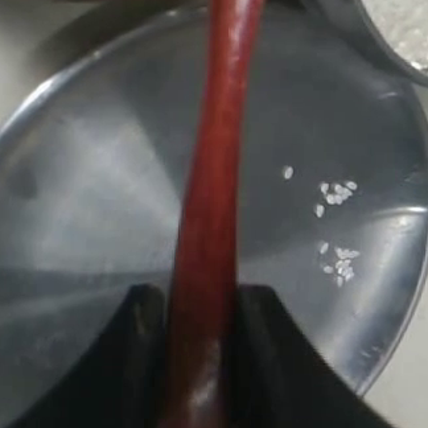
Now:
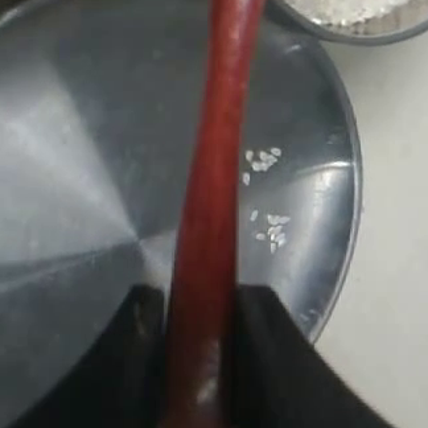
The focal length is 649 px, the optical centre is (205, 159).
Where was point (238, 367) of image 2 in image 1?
on the gripper
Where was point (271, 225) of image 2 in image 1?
[339, 258]
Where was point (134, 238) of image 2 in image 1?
hidden
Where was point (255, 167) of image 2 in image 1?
[330, 199]
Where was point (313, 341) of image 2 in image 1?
[374, 380]
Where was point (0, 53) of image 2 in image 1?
[98, 79]
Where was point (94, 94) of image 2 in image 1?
[181, 121]
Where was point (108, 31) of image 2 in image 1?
[201, 60]
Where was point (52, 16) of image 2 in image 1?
[149, 45]
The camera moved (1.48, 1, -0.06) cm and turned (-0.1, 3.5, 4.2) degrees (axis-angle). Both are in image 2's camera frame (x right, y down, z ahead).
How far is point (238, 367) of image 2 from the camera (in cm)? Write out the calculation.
In image 1: it moves with the camera, so can't triangulate
Depth ≈ 10.7 cm
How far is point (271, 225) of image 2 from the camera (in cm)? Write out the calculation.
In image 1: (339, 258)
Lens distortion: small
Without the rotation = (339, 258) rotated by (0.1, -3.5, -4.2) degrees = (305, 247)
Shift in x = 305 - 271 = 34 px
Pixels from centre = 305 - 205 = 100 px
Depth = (focal length · move right - pixels from centre · move ahead) / shift = (649 · 1.48 - 100 · (-0.06)) / 34 = (960.52 - (-6)) / 34 = 966.52 / 34 = 28.4 cm
